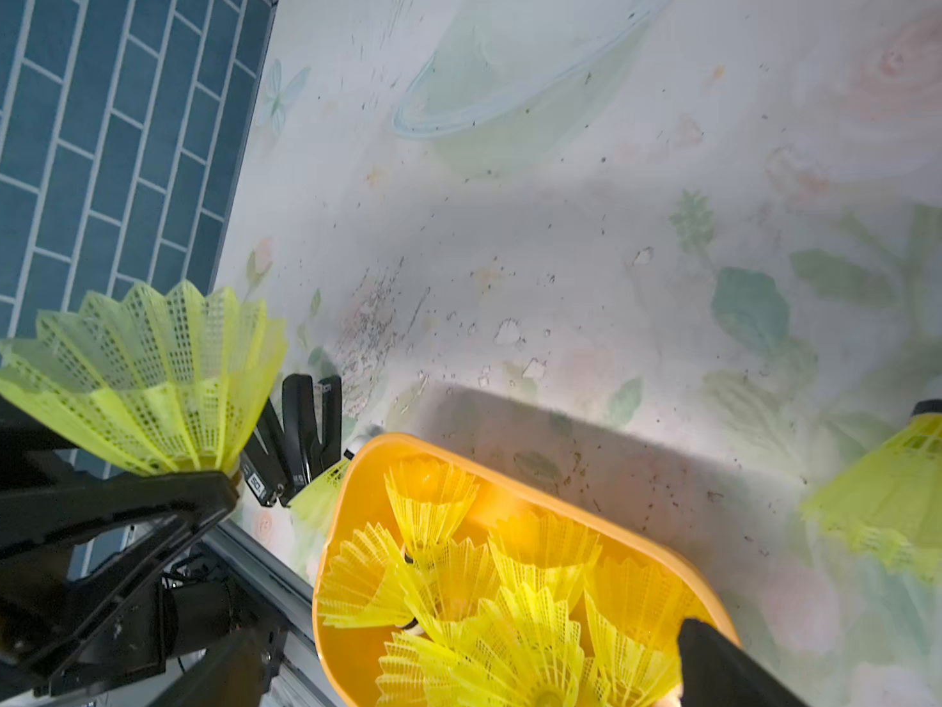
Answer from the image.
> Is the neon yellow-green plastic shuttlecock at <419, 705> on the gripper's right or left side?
From what I can see, left.
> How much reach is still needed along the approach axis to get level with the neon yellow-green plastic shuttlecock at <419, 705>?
8.8 cm forward.
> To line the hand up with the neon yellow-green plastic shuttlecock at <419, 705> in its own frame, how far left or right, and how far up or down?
It's 2.3 cm left and 17.6 cm down in the gripper's frame.
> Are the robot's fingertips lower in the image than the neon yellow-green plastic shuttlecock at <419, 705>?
No.
